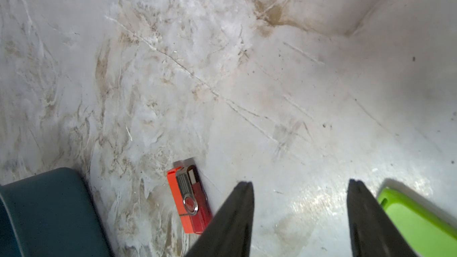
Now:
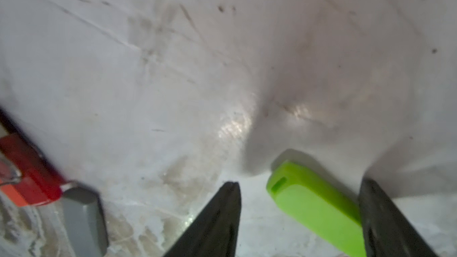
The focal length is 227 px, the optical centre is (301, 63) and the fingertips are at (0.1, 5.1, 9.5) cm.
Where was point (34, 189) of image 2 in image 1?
[200, 221]
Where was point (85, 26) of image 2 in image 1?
[253, 127]
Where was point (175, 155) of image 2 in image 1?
[285, 212]
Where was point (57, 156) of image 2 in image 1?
[214, 201]
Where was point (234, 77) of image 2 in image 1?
[328, 164]
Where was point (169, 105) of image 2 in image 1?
[287, 177]
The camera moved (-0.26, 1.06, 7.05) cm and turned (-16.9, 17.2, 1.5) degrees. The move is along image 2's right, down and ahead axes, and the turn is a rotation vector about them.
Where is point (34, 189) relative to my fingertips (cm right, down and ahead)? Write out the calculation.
Same point in image 1: (200, 221)
Lens distortion: small
Without the rotation = (200, 221) rotated by (16.9, -17.2, -1.5) degrees = (132, 158)
Parallax in x = 132 - 34 = 98 px
Pixels from centre = 132 - 301 = -169 px
Depth = (focal length * move right - pixels from centre * move ahead) / parallax = (227 * (-0.26) - (-169) * 7.05) / 98 = (-59.02 - (-1191.45)) / 98 = 1132.43 / 98 = 11.6 cm
Right of the camera: about -13.7 cm
Down from the camera: about 6.1 cm
Offset = (right, down, depth) - fingertips = (-13.7, 6.1, 11.6) - (0.1, 5.1, 9.5) = (-13.8, 1.0, 2.1) cm
Between the fingers? no
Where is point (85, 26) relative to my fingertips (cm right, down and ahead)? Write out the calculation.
Same point in image 1: (253, 127)
Lens distortion: small
Without the rotation = (253, 127) rotated by (16.9, -17.2, -1.5) degrees = (179, 63)
Parallax in x = 179 - 85 = 94 px
Pixels from centre = 179 - 301 = -122 px
Depth = (focal length * move right - pixels from centre * move ahead) / parallax = (227 * (-0.26) - (-122) * 7.05) / 94 = (-59.02 - (-860.1)) / 94 = 801.08 / 94 = 8.5 cm
Right of the camera = (x - centre x) * depth / focal length = (85 - 301) * 8.5 / 227 = -8.1 cm
Down from the camera = (y - centre y) * depth / focal length = (26 - 63) * 8.5 / 227 = -1.4 cm
Offset = (right, down, depth) - fingertips = (-8.1, -1.4, 8.5) - (0.1, 5.1, 9.5) = (-8.2, -6.5, -1.0) cm
Between the fingers? no
